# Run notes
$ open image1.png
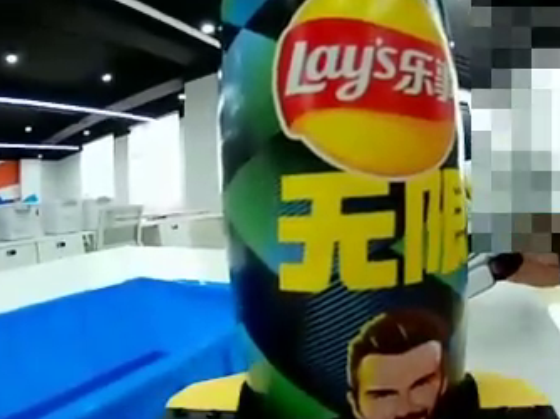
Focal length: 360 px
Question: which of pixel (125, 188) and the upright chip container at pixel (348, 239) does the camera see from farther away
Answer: pixel (125, 188)

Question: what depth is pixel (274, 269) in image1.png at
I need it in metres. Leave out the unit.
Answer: 0.069

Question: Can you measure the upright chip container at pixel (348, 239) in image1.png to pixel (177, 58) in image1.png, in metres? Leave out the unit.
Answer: 4.736

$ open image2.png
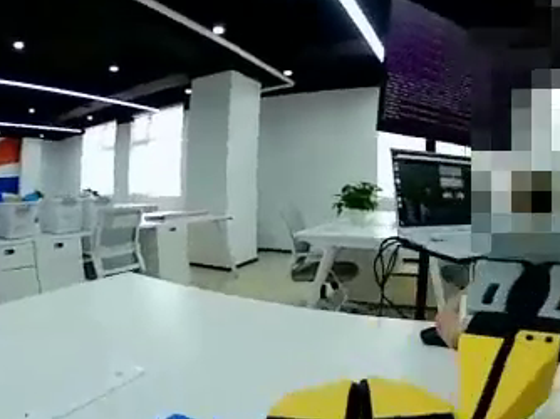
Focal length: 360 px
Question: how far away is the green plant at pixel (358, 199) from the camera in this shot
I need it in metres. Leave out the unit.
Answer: 2.761

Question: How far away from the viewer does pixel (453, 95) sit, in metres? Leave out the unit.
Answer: 0.838

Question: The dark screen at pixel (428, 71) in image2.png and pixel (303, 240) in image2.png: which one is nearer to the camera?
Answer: dark screen at pixel (428, 71) in image2.png

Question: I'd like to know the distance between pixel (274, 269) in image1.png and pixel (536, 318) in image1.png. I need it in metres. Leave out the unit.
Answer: 0.334

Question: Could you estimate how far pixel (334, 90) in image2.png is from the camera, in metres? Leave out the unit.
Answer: 4.744

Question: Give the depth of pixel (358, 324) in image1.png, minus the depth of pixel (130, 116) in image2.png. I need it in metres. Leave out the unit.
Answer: -5.877

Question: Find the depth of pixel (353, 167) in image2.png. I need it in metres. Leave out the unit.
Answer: 4.517

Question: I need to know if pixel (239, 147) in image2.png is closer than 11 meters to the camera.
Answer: yes

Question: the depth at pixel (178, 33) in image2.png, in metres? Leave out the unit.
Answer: 3.474

